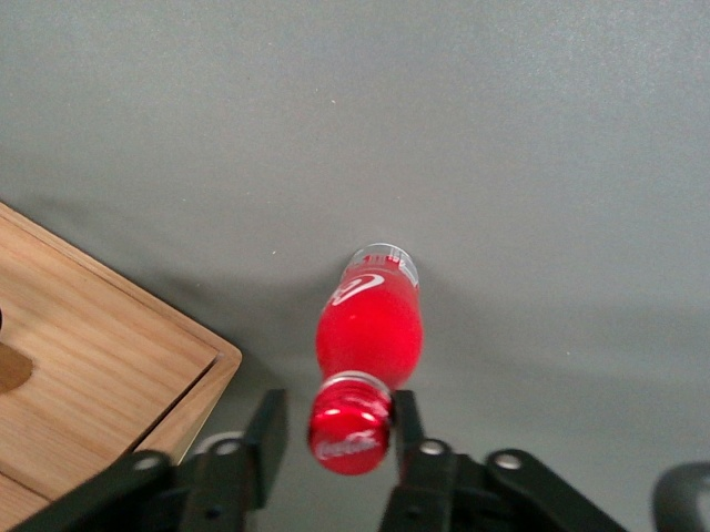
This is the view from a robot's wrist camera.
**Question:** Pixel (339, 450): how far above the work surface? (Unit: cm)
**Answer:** It's 18.8 cm up.

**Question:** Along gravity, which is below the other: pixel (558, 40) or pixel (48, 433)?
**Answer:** It's pixel (558, 40).

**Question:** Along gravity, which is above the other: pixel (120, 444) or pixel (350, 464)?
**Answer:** Pixel (350, 464) is higher.

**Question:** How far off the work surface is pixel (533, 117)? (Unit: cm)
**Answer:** It's 0.0 cm up.

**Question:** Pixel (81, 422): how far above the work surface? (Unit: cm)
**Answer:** It's 13.4 cm up.

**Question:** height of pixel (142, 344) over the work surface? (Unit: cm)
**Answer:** It's 6.2 cm up.

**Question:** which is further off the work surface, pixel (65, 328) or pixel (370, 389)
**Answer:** Pixel (370, 389) is higher.

